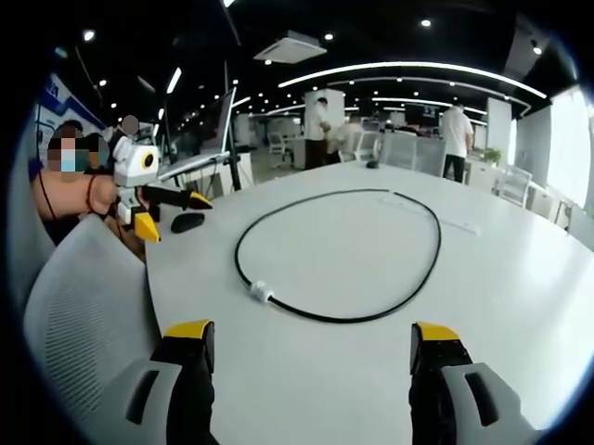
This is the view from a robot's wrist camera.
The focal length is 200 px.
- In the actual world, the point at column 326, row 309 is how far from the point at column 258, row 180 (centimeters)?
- about 381.2 centimeters
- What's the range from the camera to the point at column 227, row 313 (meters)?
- about 0.223 meters
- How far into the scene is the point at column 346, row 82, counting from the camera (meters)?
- about 4.439 meters
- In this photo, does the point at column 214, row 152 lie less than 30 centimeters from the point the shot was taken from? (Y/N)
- N
